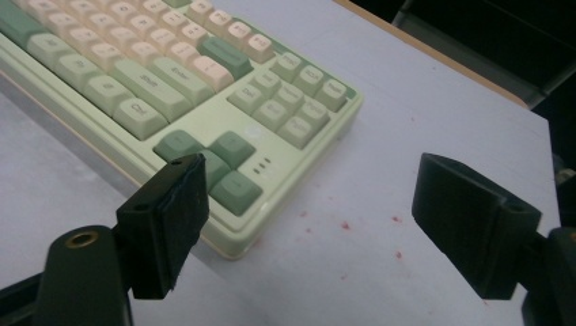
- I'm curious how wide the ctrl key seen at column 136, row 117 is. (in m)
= 0.022
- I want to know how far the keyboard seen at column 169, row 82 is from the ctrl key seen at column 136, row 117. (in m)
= 0.036
